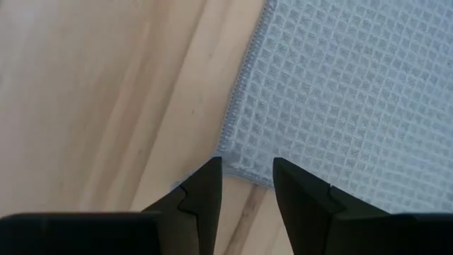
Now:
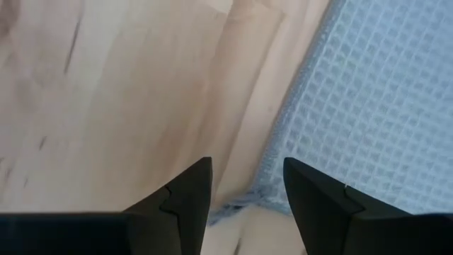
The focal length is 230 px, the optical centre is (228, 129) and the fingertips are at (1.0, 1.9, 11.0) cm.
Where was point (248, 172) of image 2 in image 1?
[209, 137]
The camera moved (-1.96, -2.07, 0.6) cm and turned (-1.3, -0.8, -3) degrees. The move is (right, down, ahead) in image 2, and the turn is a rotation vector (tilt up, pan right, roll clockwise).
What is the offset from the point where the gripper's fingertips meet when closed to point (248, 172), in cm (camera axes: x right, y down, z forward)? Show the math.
In image 1: (209, 137)
Lens distortion: small
With the camera's turn undone = (209, 137) rotated by (1.3, 0.8, 3) degrees = (212, 131)
Shift in y = 131 - 172 = -41 px
Pixels from centre = 131 - 129 = 2 px
Depth = (focal length · move down - pixels from centre · move ahead) / shift = (230 · (-2.07) - 2 · 0.6) / (-41) = (-476.1 - 1.2) / (-41) = -477.3 / (-41) = 11.6 cm
Right of the camera = (x - centre x) · depth / focal length = (248 - 228) · 11.6 / 230 = 1.0 cm
Down from the camera = (y - centre y) · depth / focal length = (172 - 129) · 11.6 / 230 = 2.2 cm
Offset = (right, down, depth) - fingertips = (1.0, 2.2, 11.6) - (1.0, 1.9, 11.0) = (0.0, 0.3, 0.6) cm
Between the fingers? maybe
